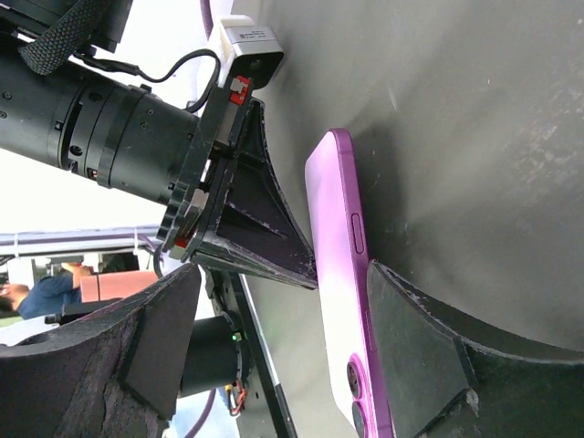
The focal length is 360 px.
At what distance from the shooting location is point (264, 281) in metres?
0.30

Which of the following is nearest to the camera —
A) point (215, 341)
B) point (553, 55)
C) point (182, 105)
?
point (553, 55)

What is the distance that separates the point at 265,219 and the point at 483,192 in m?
0.12

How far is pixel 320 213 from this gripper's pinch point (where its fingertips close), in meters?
0.05

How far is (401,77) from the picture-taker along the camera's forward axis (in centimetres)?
15.9

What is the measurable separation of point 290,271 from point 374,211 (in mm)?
63

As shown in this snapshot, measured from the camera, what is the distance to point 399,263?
0.17 metres

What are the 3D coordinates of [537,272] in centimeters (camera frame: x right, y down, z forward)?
(8.0, 1.6, 11.5)

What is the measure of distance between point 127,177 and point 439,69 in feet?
0.52

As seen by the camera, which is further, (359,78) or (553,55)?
(359,78)

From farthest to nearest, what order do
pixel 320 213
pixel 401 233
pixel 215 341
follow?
pixel 215 341
pixel 320 213
pixel 401 233

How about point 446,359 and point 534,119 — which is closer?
point 446,359

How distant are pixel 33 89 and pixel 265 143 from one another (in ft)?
0.39

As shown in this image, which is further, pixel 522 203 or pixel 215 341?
pixel 215 341

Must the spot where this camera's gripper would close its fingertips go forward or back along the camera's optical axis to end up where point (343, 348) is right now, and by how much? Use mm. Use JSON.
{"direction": "forward", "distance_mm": 20}

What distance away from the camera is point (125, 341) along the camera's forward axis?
0.273 feet

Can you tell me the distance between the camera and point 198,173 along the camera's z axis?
0.18m

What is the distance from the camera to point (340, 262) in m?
0.17

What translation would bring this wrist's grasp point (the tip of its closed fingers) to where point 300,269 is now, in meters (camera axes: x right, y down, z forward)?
(0.009, 0.008, 0.066)

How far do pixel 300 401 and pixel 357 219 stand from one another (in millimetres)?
167

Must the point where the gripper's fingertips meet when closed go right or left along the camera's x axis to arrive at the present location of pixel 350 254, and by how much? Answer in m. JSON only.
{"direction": "right", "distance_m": 0.029}

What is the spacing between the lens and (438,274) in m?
0.15

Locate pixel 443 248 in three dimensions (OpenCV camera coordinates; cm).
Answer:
(6.2, 1.1, 14.6)

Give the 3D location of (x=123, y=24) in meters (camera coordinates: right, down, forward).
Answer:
(-0.088, -0.103, 0.184)

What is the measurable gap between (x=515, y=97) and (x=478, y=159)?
0.91 inches

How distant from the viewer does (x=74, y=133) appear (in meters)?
0.17

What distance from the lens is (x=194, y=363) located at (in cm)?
29.5
